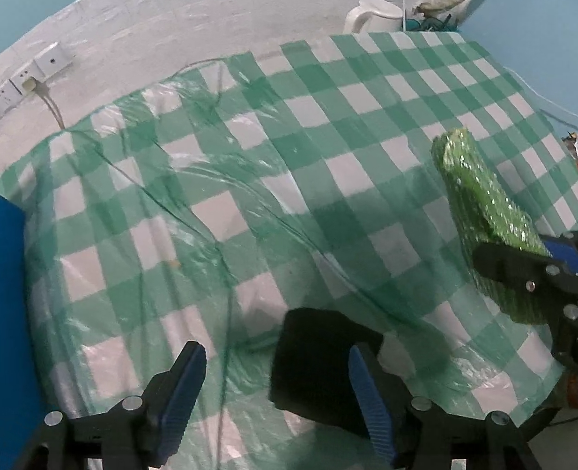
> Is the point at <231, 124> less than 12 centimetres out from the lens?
nope
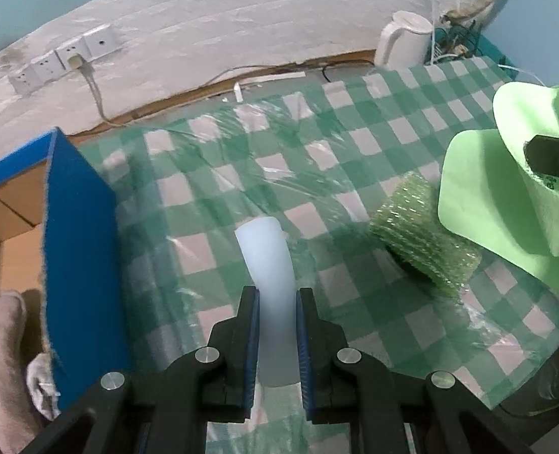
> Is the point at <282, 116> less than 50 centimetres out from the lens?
yep
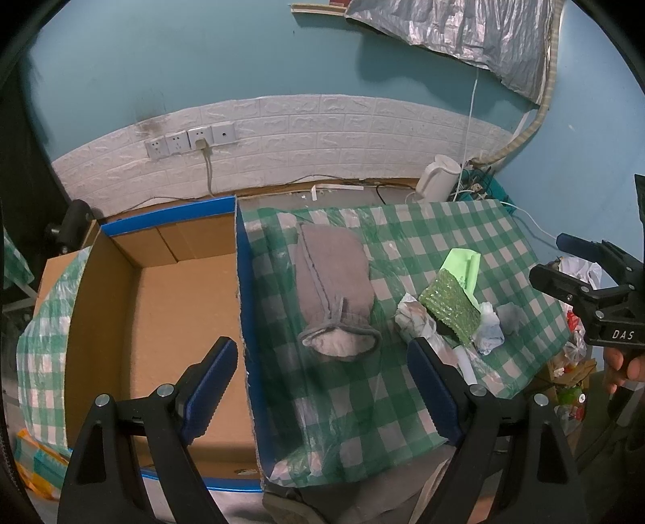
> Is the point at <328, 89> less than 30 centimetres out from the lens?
nope
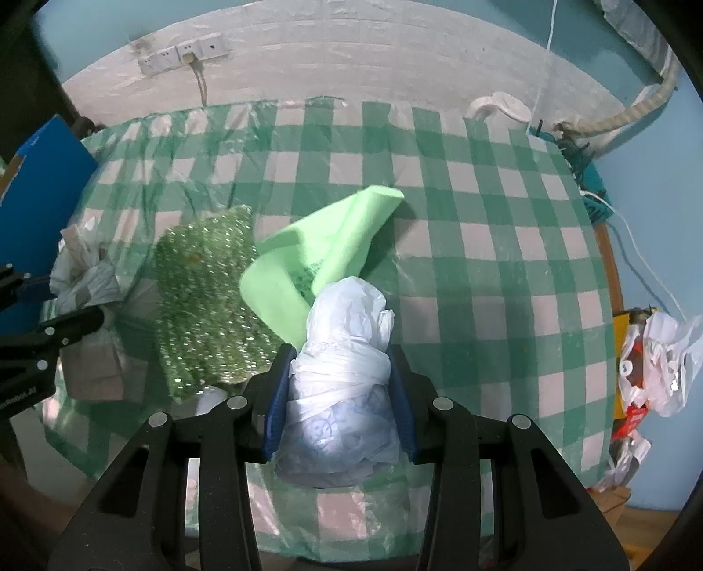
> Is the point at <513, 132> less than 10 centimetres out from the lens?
nope
